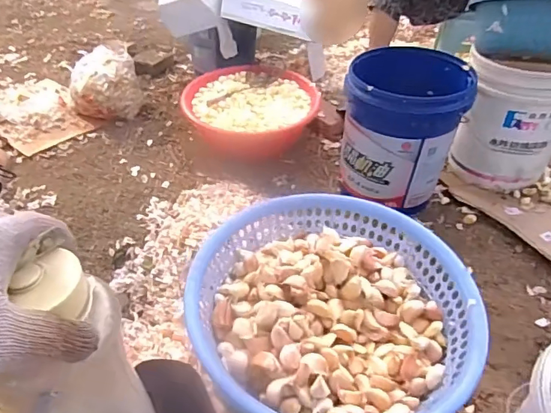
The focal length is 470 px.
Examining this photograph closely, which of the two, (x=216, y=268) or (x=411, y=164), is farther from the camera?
(x=411, y=164)

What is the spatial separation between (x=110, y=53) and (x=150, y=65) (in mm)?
299

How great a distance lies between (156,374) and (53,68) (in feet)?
6.06

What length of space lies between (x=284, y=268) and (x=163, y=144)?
1090 millimetres

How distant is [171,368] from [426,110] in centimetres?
88.9

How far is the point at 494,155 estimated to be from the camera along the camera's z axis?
56.07 inches

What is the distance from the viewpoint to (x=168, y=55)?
1.98 metres

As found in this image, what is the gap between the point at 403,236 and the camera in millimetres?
679

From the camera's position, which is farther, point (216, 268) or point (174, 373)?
point (216, 268)

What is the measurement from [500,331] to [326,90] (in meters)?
1.13

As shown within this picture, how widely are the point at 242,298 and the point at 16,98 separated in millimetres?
1491

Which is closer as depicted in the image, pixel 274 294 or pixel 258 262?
pixel 274 294

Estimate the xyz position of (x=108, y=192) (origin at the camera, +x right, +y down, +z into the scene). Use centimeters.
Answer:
(-51.0, -4.3, 137.9)

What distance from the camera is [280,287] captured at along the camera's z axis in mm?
595

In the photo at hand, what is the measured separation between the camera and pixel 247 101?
1.56 m

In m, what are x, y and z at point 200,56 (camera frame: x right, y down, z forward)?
(-0.316, -0.627, 1.935)

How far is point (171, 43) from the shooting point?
7.359 feet

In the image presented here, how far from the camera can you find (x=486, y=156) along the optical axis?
4.655 feet

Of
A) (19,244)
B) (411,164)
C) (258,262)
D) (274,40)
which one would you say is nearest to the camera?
(19,244)

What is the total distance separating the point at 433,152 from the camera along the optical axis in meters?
1.22

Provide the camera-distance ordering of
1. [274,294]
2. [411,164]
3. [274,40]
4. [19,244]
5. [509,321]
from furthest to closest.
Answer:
[274,40] > [411,164] > [509,321] > [274,294] > [19,244]

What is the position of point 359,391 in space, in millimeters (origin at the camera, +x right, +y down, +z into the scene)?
(95, 213, 549)

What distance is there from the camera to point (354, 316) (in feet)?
1.95
